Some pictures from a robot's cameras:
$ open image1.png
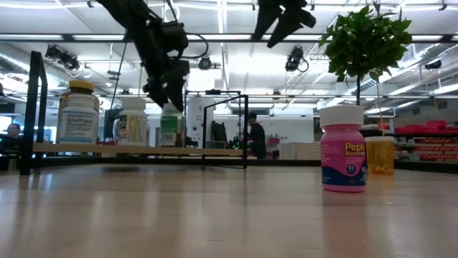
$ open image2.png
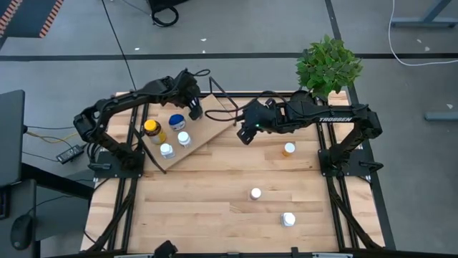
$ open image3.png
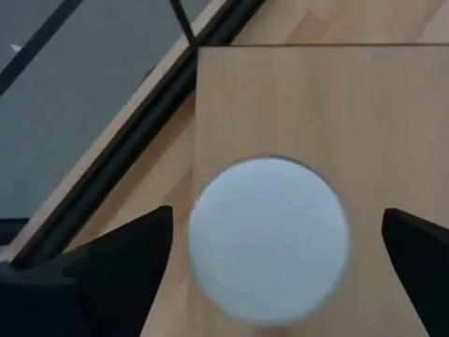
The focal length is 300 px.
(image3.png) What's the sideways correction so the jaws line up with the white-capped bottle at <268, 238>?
0.6 centimetres to the left.
